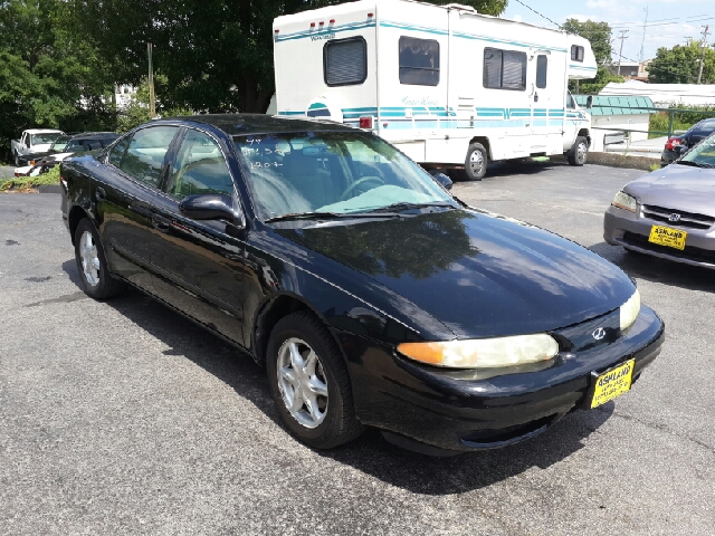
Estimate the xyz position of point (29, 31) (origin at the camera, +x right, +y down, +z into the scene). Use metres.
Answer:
(-15.86, -11.43, 33.22)

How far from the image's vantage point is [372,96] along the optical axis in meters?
11.1

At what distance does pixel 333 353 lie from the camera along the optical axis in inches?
117

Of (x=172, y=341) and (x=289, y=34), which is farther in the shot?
(x=289, y=34)

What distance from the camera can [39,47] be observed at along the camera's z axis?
3362 centimetres

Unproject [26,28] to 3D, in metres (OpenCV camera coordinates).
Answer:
(-15.96, -11.55, 33.09)

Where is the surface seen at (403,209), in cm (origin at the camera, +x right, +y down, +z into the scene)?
(27, -34, 399)

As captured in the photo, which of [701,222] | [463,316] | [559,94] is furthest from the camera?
[559,94]

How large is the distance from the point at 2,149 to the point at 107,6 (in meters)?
18.7

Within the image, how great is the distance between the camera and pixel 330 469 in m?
3.08

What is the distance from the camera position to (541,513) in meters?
2.78

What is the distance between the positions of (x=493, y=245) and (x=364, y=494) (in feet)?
4.67

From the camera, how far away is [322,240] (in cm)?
337

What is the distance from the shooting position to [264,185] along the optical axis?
3787mm

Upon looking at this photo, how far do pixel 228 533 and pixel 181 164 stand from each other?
2473mm

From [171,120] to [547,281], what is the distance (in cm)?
286

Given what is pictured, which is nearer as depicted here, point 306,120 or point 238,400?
point 238,400

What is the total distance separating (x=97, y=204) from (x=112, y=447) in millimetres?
2408

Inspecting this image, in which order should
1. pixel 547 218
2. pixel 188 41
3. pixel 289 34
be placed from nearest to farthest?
pixel 547 218
pixel 289 34
pixel 188 41

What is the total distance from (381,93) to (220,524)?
9239 mm

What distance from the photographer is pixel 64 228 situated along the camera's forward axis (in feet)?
28.9

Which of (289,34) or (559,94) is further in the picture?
(559,94)

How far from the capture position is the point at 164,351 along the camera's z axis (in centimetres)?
447
